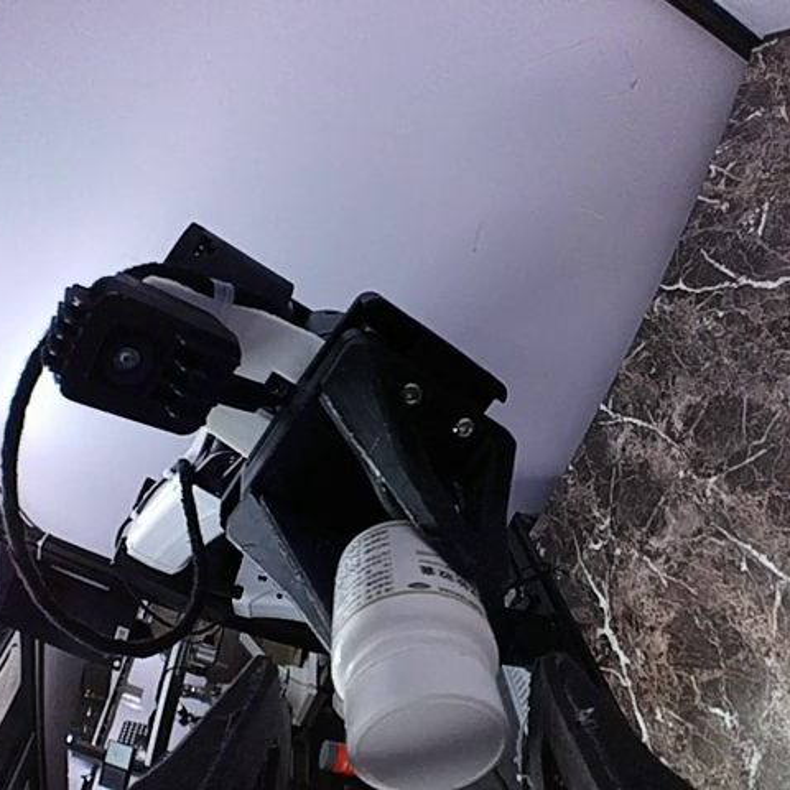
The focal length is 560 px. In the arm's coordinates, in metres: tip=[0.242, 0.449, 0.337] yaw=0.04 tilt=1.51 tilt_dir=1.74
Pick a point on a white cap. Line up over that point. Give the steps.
White cap: pixel (423, 715)
Spot straight below the gripper: (409, 682)
Error right in the image ≈ 0.009 m
Error up in the image ≈ -0.011 m
Image right, in the arm's axes = (cos(yaw), sin(yaw)) = (cos(0.04), sin(0.04)) = (0.999, 0.040)
Image up, in the arm's axes = (-sin(yaw), cos(yaw)) = (-0.040, 0.999)
Move = error right × image right + error up × image up = 0.009 × (0.999, 0.040) + (-0.011) × (-0.040, 0.999) = (0.009, -0.011) m
Goal = tip + move = (0.242, 0.449) + (0.009, -0.011) = (0.251, 0.438) m
Length of the move = √(0.009² + (-0.011)²) = 0.014 m
Lined up before the move (within 0.02 m)? 0.014 < 0.02, so yes
